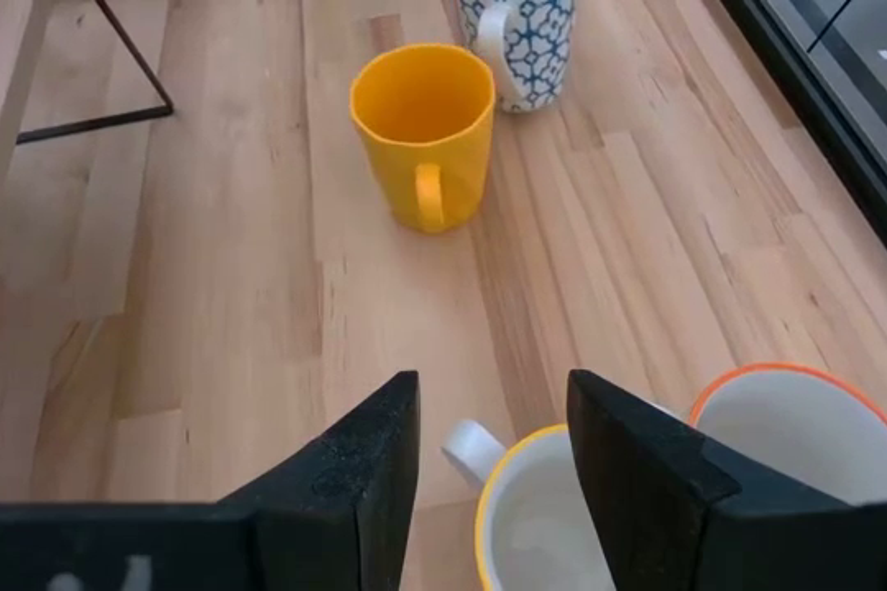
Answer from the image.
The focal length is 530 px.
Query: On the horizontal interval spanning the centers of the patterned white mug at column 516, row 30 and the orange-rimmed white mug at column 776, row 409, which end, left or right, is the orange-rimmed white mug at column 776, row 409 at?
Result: Right
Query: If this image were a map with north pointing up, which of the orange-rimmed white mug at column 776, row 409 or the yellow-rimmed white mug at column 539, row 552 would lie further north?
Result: The orange-rimmed white mug
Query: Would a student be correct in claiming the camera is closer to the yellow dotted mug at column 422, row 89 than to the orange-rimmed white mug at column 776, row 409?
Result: No
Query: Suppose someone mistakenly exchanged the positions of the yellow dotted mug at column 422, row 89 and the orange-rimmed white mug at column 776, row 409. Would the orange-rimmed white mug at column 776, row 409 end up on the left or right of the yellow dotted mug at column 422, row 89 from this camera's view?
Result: Left
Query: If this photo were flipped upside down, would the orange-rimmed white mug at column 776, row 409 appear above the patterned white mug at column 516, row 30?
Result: Yes
